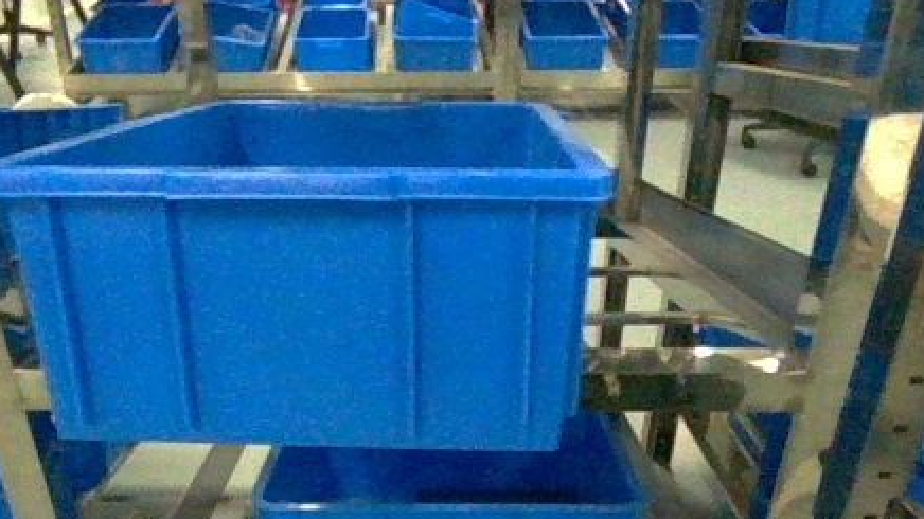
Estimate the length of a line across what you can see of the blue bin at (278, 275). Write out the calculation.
Physical span ≈ 32.1 cm
Edge pixels: (24, 275), (585, 275)
Span in pixels = 585 − 24 = 561 px
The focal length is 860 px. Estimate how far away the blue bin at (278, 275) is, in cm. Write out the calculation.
Distance from the camera = focal length × physical span ÷ span in pixels = 860 × 32.1 ÷ 561 = 49.2 cm
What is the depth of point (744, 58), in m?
1.175
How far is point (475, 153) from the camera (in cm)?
89.7
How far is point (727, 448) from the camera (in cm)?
126.8
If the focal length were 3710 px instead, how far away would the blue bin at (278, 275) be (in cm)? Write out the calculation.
Distance from the camera = focal length × physical span ÷ span in pixels = 3710 × 32.1 ÷ 561 = 212.3 cm
